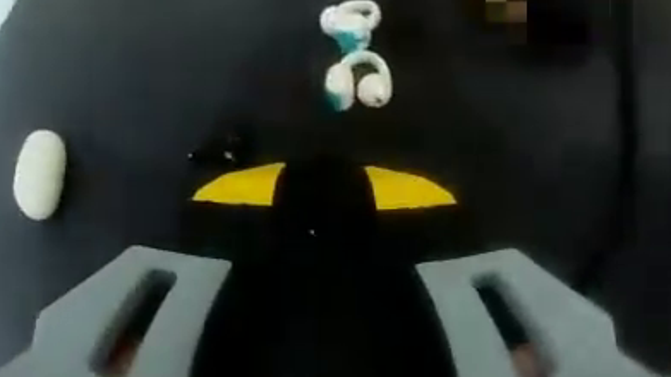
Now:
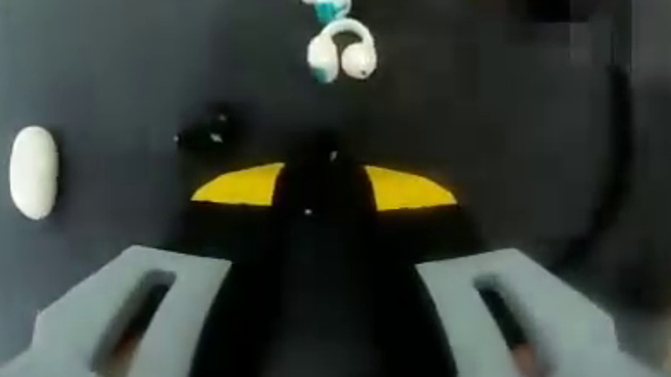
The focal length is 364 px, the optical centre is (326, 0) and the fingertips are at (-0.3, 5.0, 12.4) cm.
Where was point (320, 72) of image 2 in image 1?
[336, 99]
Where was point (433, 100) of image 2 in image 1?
[444, 130]
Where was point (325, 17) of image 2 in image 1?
[345, 48]
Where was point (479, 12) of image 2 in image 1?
[492, 51]
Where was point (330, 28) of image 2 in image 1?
[349, 59]
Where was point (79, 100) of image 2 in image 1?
[92, 109]
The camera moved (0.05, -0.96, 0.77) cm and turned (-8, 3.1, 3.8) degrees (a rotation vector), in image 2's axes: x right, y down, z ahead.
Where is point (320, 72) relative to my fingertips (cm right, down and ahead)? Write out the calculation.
Match in image 1: (336, 99)
Lens distortion: small
With the camera's turn undone = (336, 99) rotated by (8, -3.1, -3.8) degrees = (321, 46)
Shift in y = 46 − 72 = -26 px
Pixels from centre = 46 − 0 = 46 px
Depth = (focal length × move down − pixels from centre × move ahead) ÷ shift = (364 × (-0.96) − 46 × 0.77) ÷ (-26) = (-349.44 − 35.42) ÷ (-26) = -384.86 ÷ (-26) = 14.8 cm
Right of the camera = (x − centre x) × depth ÷ focal length = (320 − 326) × 14.8 ÷ 364 = -0.2 cm
Down from the camera = (y − centre y) × depth ÷ focal length = (72 − 0) × 14.8 ÷ 364 = 2.9 cm
Offset = (right, down, depth) − fingertips = (-0.2, 2.9, 14.8) − (-0.3, 5.0, 12.4) = (0.1, -2.1, 2.4) cm
Would closing now pinch that exact spot? no
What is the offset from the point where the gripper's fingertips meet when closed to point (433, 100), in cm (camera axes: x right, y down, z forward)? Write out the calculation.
Match in image 1: (444, 130)
Lens distortion: too large to triangulate
Depth ≈ 13.5 cm
Right of the camera ≈ 4.2 cm
Down from the camera ≈ 3.9 cm
Offset = (right, down, depth) − fingertips = (4.2, 3.9, 13.5) − (-0.3, 5.0, 12.4) = (4.5, -1.1, 1.1) cm
Would closing now pinch that exact spot? maybe
